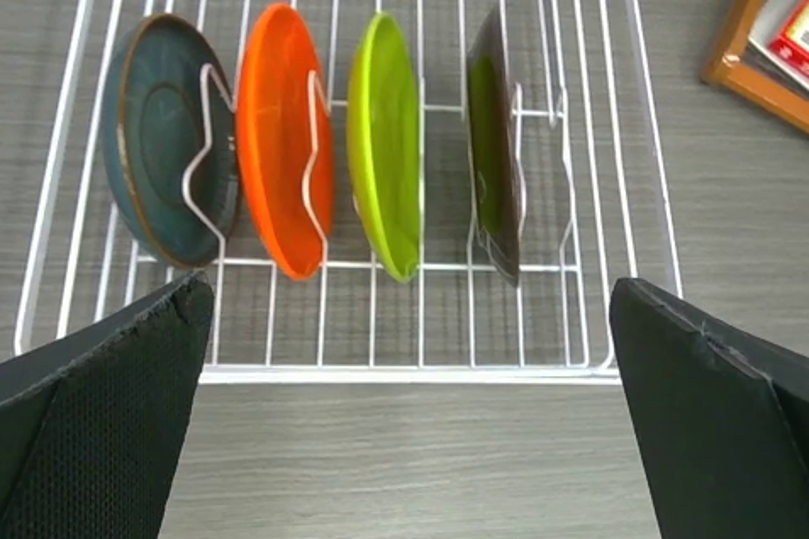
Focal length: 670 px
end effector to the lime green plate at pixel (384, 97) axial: 18.0 centimetres
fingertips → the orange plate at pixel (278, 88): 23.0 centimetres
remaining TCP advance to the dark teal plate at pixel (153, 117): 17.1 centimetres
